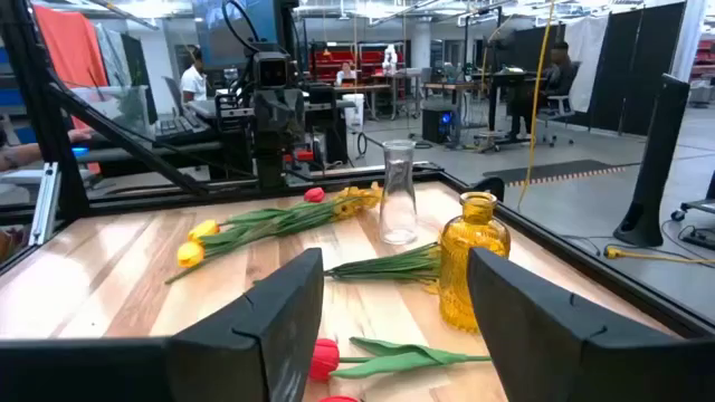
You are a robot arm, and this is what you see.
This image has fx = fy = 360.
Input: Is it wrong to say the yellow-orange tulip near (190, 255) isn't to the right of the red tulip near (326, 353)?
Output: No
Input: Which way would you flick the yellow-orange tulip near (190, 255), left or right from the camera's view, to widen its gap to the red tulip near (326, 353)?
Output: Left
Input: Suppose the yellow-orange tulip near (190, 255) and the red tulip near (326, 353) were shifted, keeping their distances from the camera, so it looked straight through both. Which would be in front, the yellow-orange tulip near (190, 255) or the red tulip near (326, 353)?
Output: The red tulip
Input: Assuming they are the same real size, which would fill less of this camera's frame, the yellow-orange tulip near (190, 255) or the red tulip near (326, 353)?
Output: The yellow-orange tulip
